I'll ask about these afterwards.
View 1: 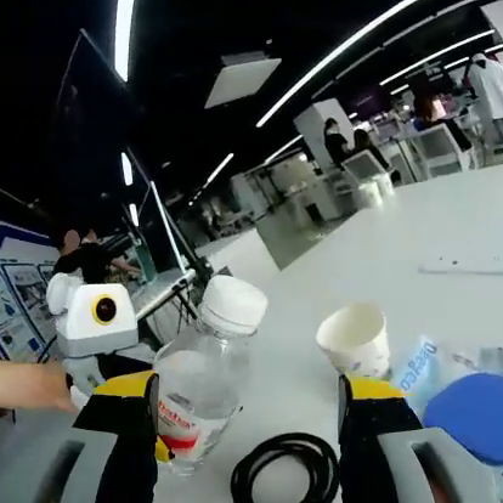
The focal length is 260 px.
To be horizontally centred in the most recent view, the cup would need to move left.
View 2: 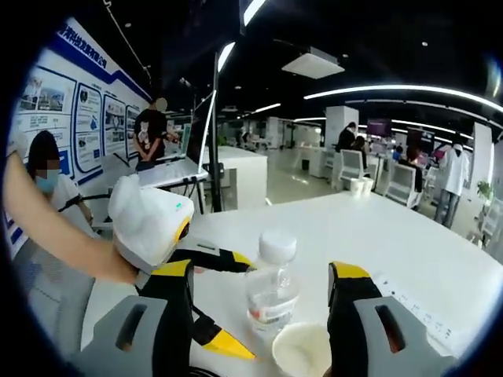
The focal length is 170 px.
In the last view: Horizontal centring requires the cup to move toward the left.
